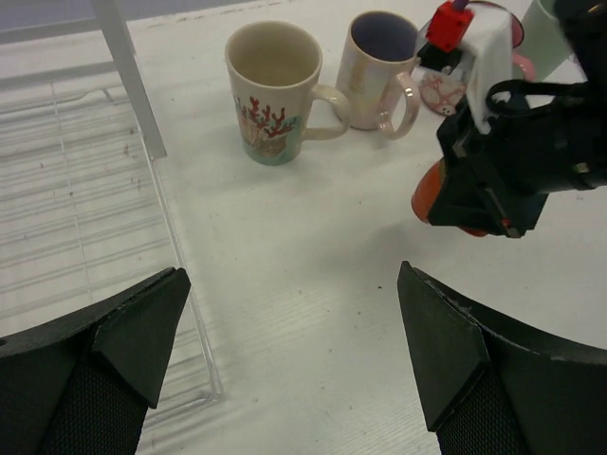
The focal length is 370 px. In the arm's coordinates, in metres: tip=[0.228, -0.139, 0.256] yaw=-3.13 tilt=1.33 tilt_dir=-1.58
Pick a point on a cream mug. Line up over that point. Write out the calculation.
Cream mug: pixel (272, 57)
Where the gripper would land: (276, 371)
Error right in the picture ≈ -0.020 m
Error up in the picture ≈ 0.293 m
Picture right, in the arm's axes = (cos(yaw), sin(yaw)) = (cos(-3.13), sin(-3.13)) = (-1.000, -0.012)
Picture up, in the arm's axes = (-sin(yaw), cos(yaw)) = (0.012, -1.000)
Move = error right × picture right + error up × picture up = -0.020 × (-1.000, -0.012) + 0.293 × (0.012, -1.000) = (0.024, -0.293) m
New position = tip + move = (0.228, -0.139) + (0.024, -0.293) = (0.252, -0.432) m
Length of the move = √(0.024² + (-0.293)²) = 0.294 m
Lined up already (within 0.02 m)? 0.294 ≥ 0.02, so no
